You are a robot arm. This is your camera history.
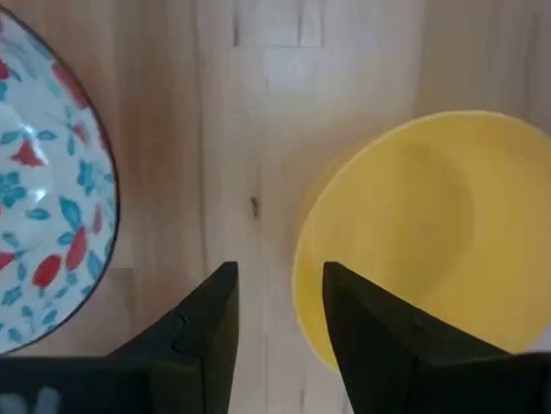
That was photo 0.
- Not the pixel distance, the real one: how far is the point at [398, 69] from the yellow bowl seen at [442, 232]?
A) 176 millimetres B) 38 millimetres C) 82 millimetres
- C) 82 millimetres
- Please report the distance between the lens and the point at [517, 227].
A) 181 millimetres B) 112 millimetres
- A) 181 millimetres
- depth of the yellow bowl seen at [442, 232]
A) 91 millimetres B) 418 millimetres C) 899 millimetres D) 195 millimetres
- D) 195 millimetres
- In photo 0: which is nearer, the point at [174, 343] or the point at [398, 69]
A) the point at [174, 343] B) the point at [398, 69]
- A) the point at [174, 343]
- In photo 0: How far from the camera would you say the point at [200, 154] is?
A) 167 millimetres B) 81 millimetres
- A) 167 millimetres
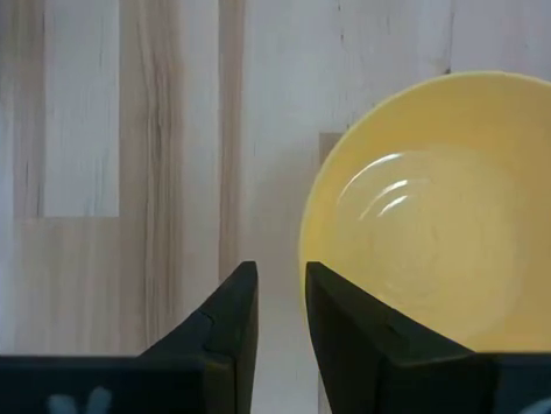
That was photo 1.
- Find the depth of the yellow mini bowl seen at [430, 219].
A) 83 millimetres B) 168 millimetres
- B) 168 millimetres
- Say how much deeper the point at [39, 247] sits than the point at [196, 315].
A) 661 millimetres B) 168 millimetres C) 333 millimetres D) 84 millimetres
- D) 84 millimetres
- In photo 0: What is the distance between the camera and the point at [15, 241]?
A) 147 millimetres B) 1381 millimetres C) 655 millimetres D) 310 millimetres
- A) 147 millimetres
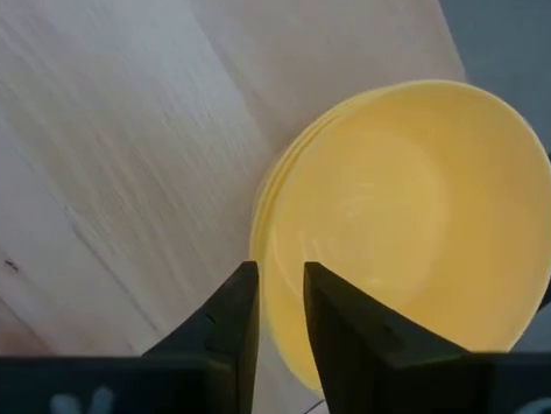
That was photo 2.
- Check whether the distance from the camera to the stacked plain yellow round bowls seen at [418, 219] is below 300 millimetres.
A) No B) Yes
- B) Yes
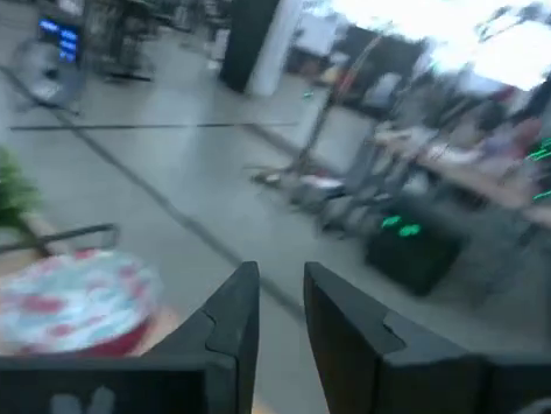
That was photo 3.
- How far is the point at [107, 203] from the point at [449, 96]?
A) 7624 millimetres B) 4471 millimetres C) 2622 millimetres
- C) 2622 millimetres
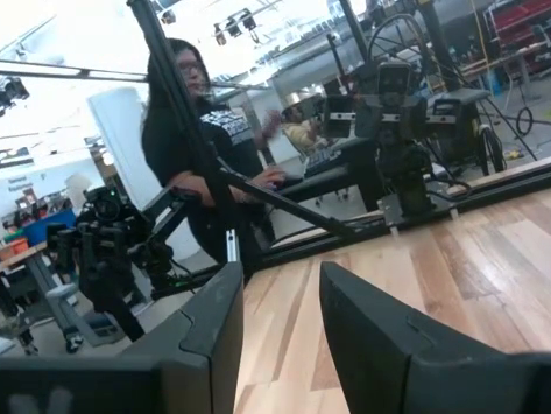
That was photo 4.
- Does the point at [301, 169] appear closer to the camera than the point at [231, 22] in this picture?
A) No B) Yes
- B) Yes
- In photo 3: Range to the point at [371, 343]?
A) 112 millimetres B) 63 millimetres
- B) 63 millimetres
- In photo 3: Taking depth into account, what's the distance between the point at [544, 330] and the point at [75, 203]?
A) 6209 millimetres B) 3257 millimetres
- B) 3257 millimetres
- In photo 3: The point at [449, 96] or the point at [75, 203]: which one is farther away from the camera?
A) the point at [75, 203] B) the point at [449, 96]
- B) the point at [449, 96]
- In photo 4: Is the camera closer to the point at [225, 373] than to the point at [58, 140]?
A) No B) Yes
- B) Yes
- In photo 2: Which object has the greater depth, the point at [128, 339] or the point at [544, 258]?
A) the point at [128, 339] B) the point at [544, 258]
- A) the point at [128, 339]
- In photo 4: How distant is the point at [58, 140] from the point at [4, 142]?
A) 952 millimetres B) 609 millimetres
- B) 609 millimetres
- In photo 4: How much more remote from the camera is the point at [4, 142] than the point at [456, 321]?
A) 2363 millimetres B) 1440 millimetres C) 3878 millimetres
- C) 3878 millimetres
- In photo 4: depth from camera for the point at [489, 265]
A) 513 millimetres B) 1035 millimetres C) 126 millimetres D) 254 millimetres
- A) 513 millimetres
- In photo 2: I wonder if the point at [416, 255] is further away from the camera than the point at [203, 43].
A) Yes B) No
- A) Yes
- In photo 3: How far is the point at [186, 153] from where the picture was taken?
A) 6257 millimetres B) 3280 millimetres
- B) 3280 millimetres
